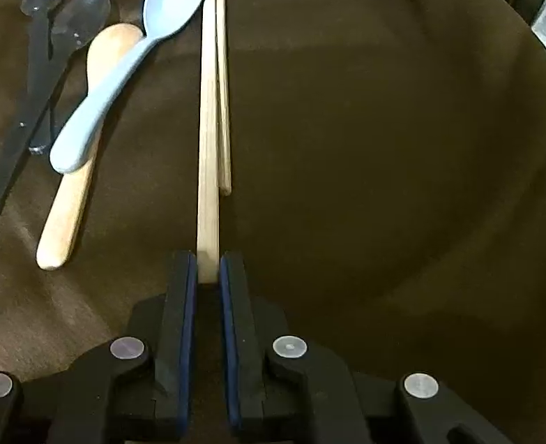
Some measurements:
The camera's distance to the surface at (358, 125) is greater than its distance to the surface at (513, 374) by 6.0 cm.
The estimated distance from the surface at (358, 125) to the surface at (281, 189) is 4.7 cm.
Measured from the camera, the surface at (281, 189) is 16.1 cm away.
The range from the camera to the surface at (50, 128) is 17.0 cm.
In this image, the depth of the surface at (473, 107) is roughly 17.7 cm.
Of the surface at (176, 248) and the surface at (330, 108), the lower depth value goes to the surface at (176, 248).
